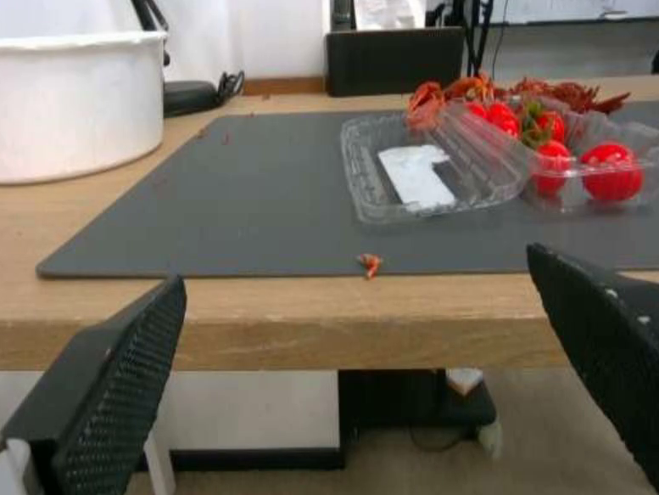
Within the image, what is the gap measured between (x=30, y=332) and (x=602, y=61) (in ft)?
10.832

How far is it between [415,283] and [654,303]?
12.8 cm

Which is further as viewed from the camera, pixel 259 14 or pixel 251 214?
pixel 259 14

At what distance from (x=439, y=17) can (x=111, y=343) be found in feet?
7.580

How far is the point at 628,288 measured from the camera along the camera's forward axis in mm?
89

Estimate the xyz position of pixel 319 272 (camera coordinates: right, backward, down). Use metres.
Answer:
(-0.006, -0.219, 0.010)

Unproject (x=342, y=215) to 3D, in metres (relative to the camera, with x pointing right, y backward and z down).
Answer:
(0.008, -0.278, -0.016)

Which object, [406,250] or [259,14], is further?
[259,14]

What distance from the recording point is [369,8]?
0.707 meters

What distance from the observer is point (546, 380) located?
1.359 metres

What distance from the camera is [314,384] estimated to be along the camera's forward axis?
106.4 cm

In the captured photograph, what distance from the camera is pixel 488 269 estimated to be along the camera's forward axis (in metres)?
0.216

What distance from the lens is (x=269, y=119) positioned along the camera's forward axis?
550 mm

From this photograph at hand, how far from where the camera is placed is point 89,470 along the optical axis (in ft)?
0.239

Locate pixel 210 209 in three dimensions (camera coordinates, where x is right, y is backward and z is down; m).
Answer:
(-0.086, -0.297, -0.021)

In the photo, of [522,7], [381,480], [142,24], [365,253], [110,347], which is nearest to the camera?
[110,347]

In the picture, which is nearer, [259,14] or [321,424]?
[259,14]

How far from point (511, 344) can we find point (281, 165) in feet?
0.802

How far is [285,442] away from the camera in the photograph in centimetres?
111.5

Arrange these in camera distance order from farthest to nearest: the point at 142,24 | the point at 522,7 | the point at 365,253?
1. the point at 522,7
2. the point at 142,24
3. the point at 365,253

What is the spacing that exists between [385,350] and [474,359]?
0.041 m

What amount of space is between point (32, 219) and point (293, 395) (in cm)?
84.3

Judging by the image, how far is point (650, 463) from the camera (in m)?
0.080
